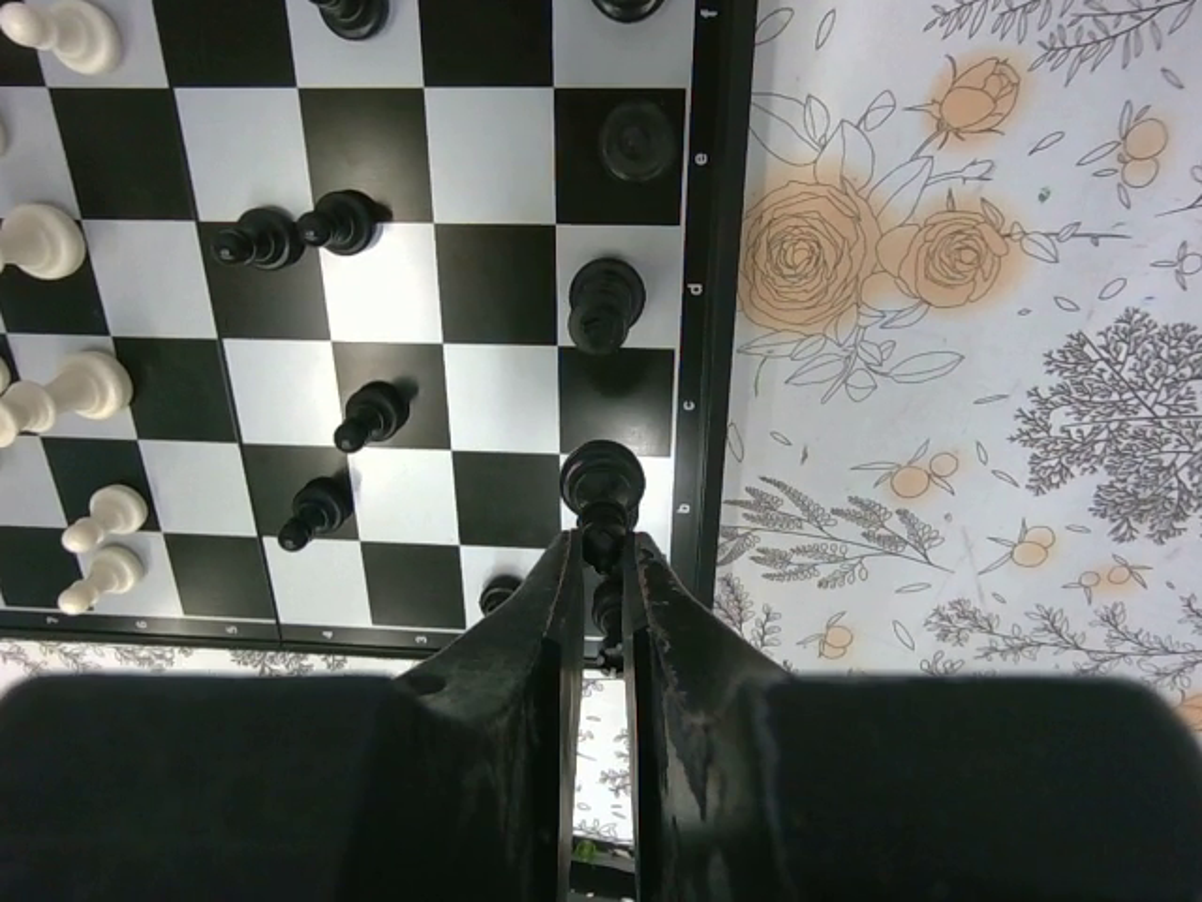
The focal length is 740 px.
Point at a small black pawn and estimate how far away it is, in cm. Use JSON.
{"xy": [378, 408], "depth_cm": 20.2}
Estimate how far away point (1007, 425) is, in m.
0.217
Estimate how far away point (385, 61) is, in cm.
17.5
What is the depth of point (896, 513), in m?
0.231
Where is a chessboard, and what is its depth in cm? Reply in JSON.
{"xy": [461, 117], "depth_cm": 17.9}
